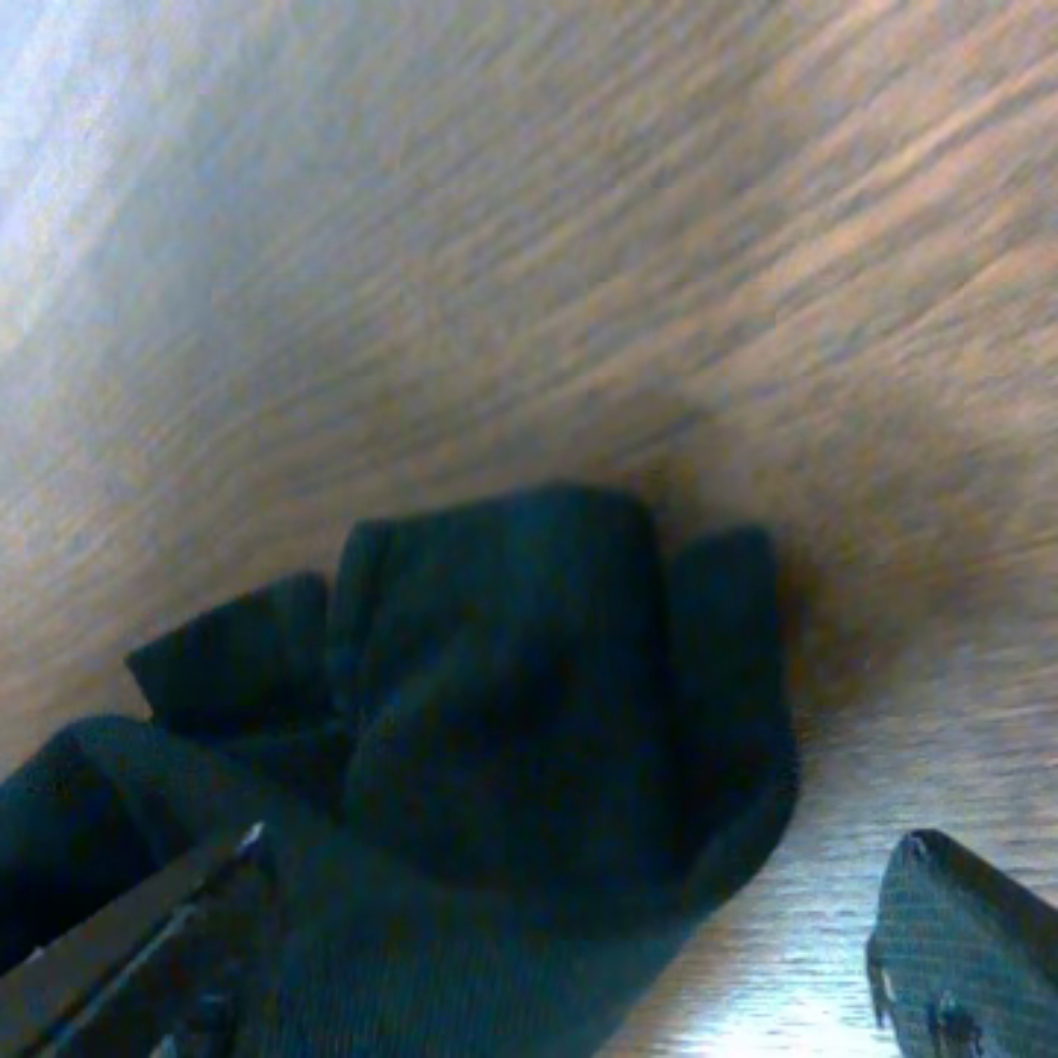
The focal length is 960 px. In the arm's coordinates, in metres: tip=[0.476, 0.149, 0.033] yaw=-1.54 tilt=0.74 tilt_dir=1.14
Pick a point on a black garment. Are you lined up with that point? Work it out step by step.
Black garment: pixel (492, 733)
Where the gripper would land, going straight down: (754, 774)
Error right in the image ≈ -0.034 m
Error up in the image ≈ 0.001 m
Image right, in the arm's axes = (cos(yaw), sin(yaw)) = (cos(-1.54), sin(-1.54)) = (0.031, -1.000)
Image up, in the arm's axes = (-sin(yaw), cos(yaw)) = (1.000, 0.031)
Move = error right * image right + error up * image up = -0.034 * (0.031, -1.000) + 0.001 * (1.000, 0.031) = (0.000, 0.034) m
New position = tip + move = (0.476, 0.149) + (0.000, 0.034) = (0.476, 0.183) m
Length of the move = sqrt(0.000^2 + 0.034^2) = 0.034 m
Lined up (within 0.02 m)? 0.034 >= 0.02, so no
